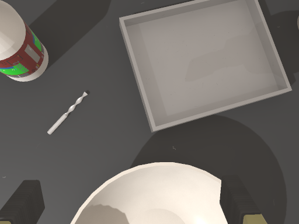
1. Say the move that gets the fingers lined up with the bottle located at (19,47). Answer in a sentence.
Lining up the fingers on the bottle located at (19,47) means moving them 10.3 cm to the left and 6.9 cm up.
2. Say the move that gets the fingers lined up with the tray located at (201,59). Answer in a sentence.
Lining up the fingers on the tray located at (201,59) means moving them 7.5 cm to the right and 4.8 cm up.
3. Work out how far left or right the drill bit located at (65,115) is from the claw. Answer in a sentence.
The side offset from the fingertips to the drill bit located at (65,115) works out to 8.1 cm to the left.
4. Along the approach direction, how far is the tray located at (201,59) past the fingertips? Answer in a sentence.
Along the tool axis, the tray located at (201,59) sits beyond the tool tip by 18.6 cm.
